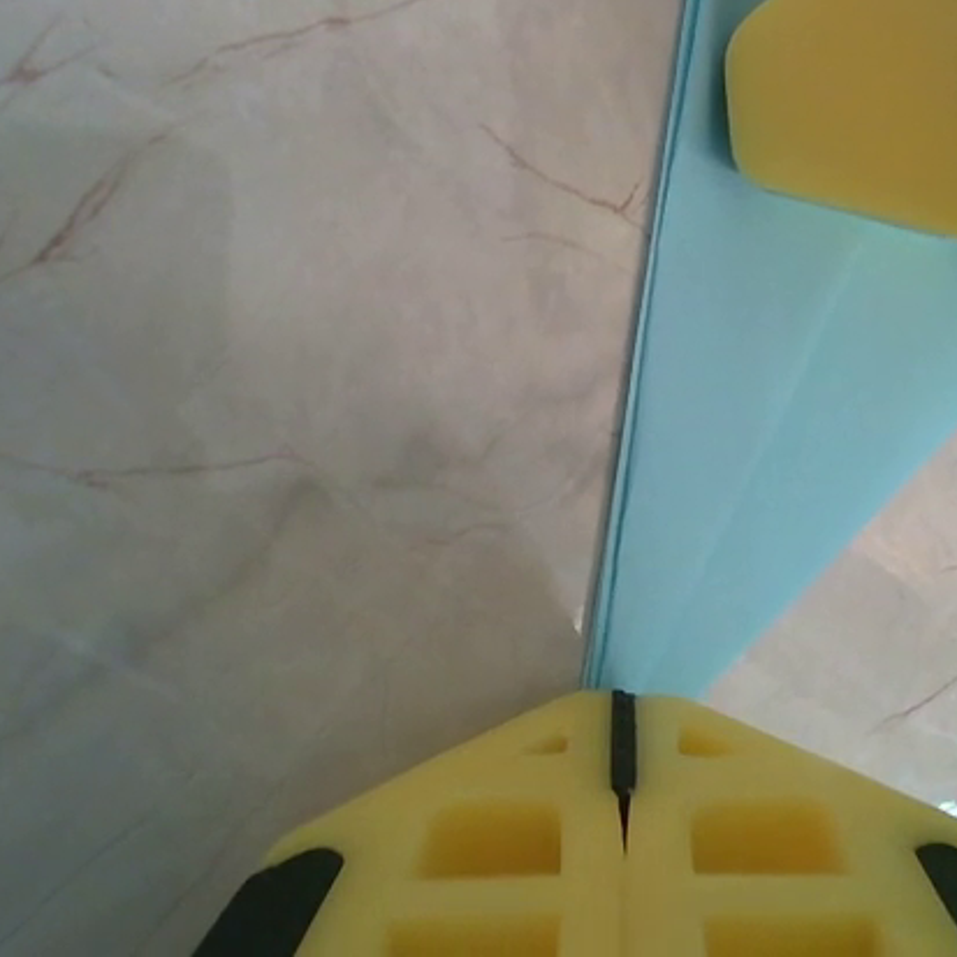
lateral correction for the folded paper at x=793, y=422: right by 0.020 metres
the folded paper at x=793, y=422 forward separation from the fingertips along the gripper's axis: 0.025 metres
